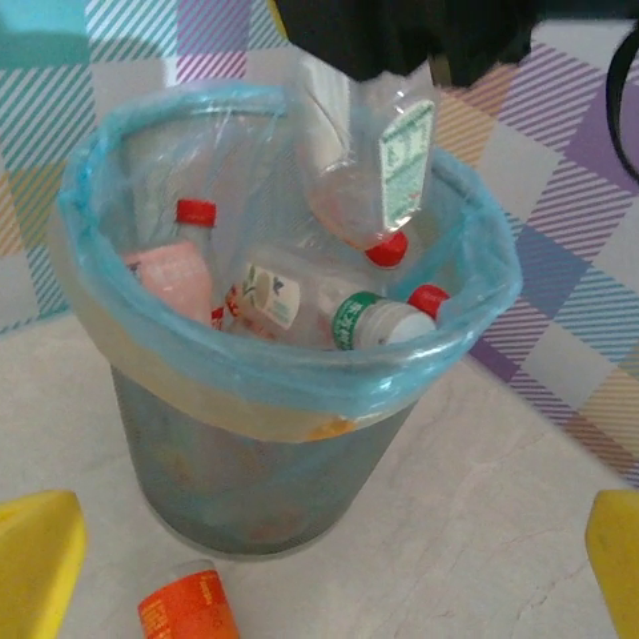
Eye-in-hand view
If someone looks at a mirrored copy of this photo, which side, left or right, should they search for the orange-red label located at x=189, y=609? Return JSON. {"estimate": "right"}
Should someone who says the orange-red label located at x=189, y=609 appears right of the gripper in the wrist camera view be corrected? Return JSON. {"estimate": "yes"}
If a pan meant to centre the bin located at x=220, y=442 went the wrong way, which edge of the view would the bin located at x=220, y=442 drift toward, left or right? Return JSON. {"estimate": "left"}
